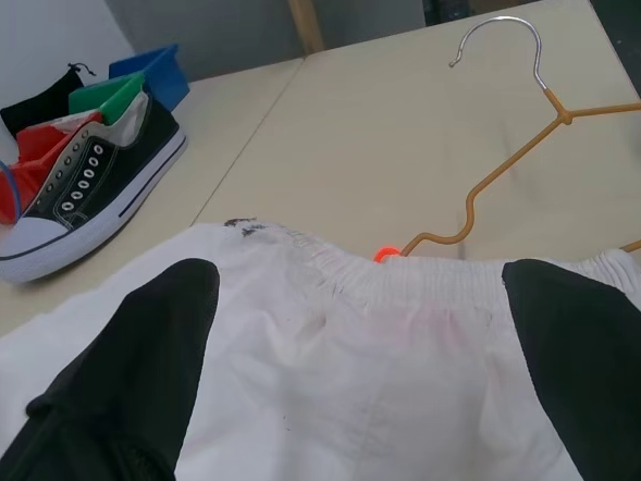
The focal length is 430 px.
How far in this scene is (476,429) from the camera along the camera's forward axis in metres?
0.187

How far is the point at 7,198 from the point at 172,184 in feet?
0.659

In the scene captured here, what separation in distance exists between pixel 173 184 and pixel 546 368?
1.527 feet

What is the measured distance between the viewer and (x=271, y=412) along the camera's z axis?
0.734ft

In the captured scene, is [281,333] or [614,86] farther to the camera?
[614,86]

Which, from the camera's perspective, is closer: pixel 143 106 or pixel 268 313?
pixel 268 313

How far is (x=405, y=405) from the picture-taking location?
0.209m

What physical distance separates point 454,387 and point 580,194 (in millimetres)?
177

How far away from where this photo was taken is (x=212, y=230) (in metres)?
0.322

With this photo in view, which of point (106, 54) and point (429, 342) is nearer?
point (429, 342)

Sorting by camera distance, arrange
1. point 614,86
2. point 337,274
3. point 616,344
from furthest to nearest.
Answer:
point 614,86, point 337,274, point 616,344

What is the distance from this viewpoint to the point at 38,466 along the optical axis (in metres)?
0.056

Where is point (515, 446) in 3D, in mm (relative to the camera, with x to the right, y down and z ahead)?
(80, 85, 173)

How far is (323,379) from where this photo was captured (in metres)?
0.230

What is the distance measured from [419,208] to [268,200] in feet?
0.478

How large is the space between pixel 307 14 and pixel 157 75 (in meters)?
0.250

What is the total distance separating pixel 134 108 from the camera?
0.530 metres

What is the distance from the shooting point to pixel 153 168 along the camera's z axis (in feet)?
1.642

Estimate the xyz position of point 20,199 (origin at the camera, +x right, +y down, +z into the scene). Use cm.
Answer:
(-32.4, -4.4, 46.2)

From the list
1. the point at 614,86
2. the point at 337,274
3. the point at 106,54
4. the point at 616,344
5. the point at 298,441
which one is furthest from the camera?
the point at 106,54

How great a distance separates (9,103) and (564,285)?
0.801 m

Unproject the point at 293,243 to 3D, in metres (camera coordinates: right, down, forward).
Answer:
(-0.019, 0.002, 0.304)

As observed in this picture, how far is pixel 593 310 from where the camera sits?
0.236 ft
